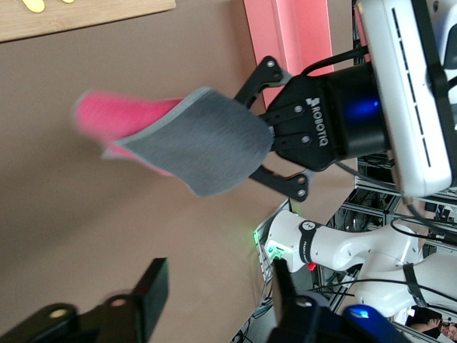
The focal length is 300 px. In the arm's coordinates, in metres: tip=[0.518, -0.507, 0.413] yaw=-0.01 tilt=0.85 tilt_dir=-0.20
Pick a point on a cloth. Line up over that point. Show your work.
Cloth: pixel (198, 141)
Going straight down, the gripper lands at: (18, 161)
Gap right in the image ≈ 0.038 m
Gap up in the image ≈ 0.061 m
Image right, in the arm's axes = (cos(yaw), sin(yaw)) = (cos(-0.01), sin(-0.01)) = (1.000, -0.010)
Image up, in the arm's axes = (-sin(yaw), cos(yaw)) = (0.010, 1.000)
Move = gap right × image right + gap up × image up = 0.038 × (1.000, -0.010) + 0.061 × (0.010, 1.000) = (0.039, 0.061) m
New position = tip + move = (0.518, -0.507) + (0.039, 0.061) = (0.557, -0.446) m
Distance to move = √(0.039² + 0.061²) = 0.072 m
Lined up to begin with (within 0.02 m)? 0.072 ≥ 0.02, so no
